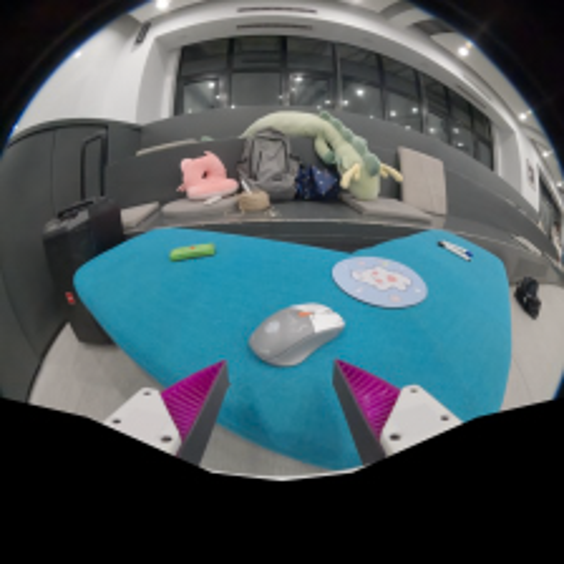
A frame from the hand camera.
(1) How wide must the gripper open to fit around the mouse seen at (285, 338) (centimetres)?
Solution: 6.0 cm.
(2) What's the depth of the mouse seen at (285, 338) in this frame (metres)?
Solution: 0.238 m.
